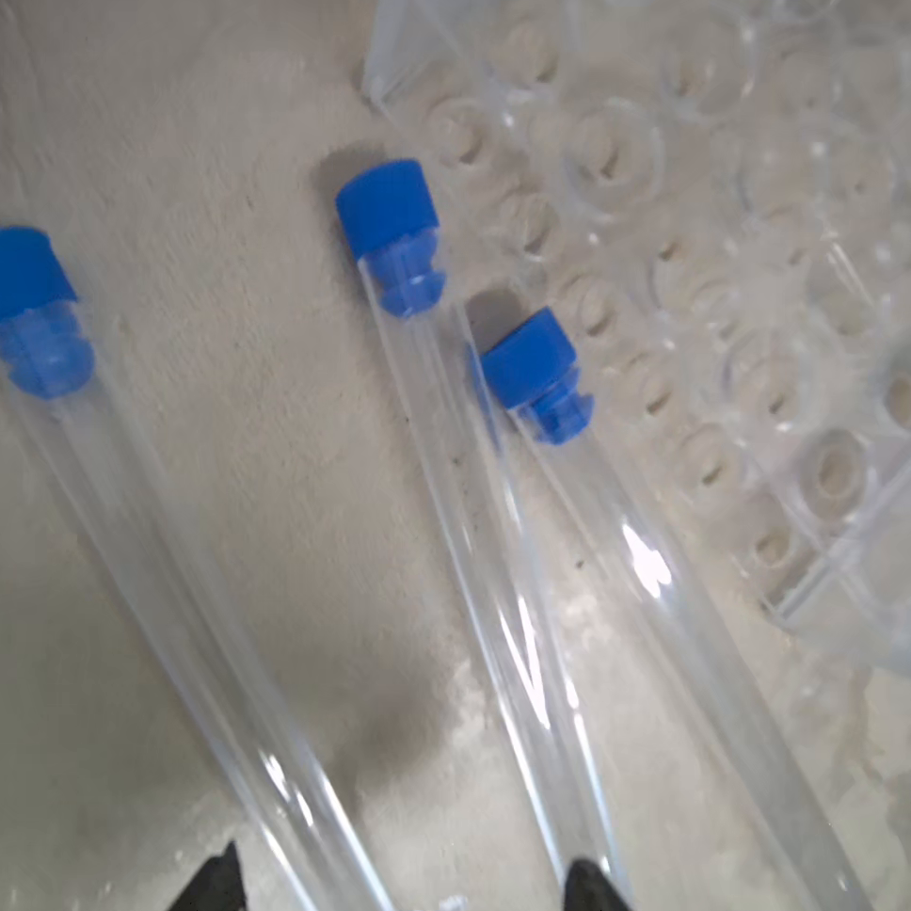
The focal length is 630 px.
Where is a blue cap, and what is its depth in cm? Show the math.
Position in the image: (529, 365)
Opposite edges: (510, 333), (573, 438)
Apparent size = sqrt((573 - 510)^2 + (438 - 333)^2) = 122 px
Physical size: about 2.1 cm
Depth = focal length * physical size / apparent size = 630 * 2.1 / 122 = 10.8 cm
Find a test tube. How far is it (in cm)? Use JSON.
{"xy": [2, 271], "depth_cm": 9.6}
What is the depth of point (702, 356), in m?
0.128
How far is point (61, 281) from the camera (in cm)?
10.1
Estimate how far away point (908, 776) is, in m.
0.152
